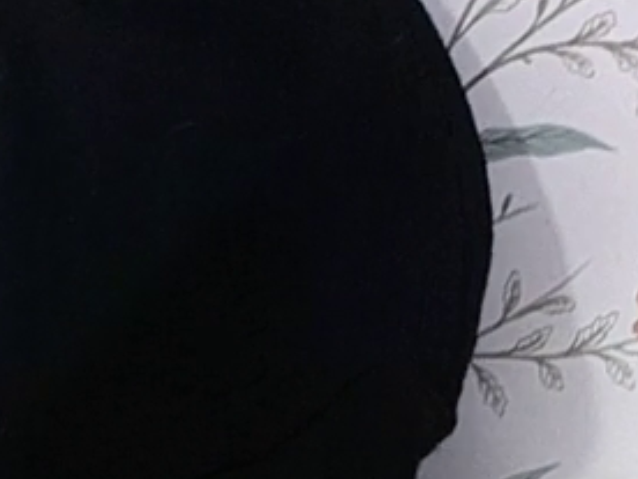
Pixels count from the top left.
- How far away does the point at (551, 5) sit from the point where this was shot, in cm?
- 16.8 cm.
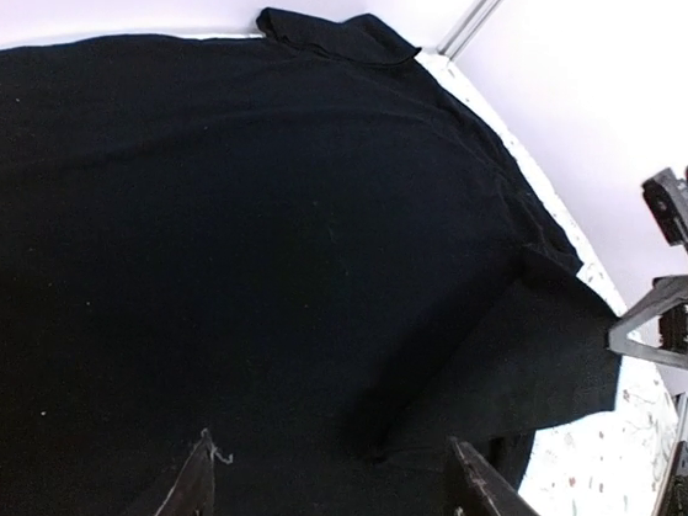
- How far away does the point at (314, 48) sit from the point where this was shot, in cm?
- 42.8 cm.
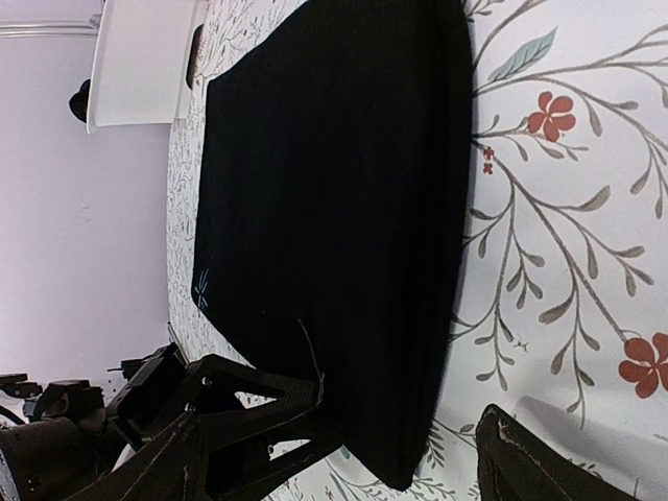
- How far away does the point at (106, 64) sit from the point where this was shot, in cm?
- 40.8 cm.
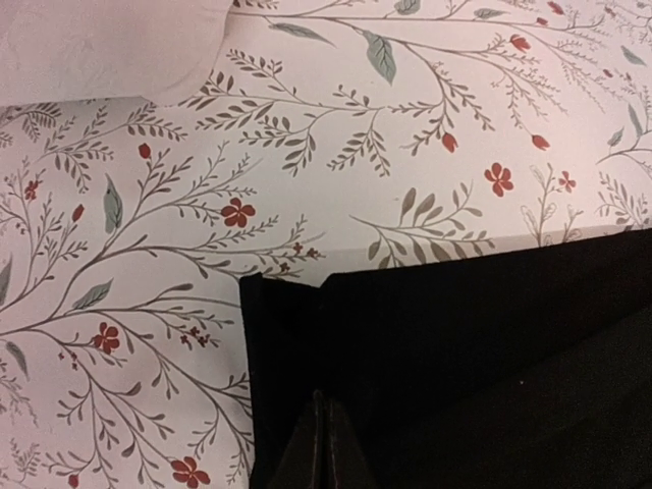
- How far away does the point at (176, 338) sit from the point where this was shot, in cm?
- 14.3 cm.
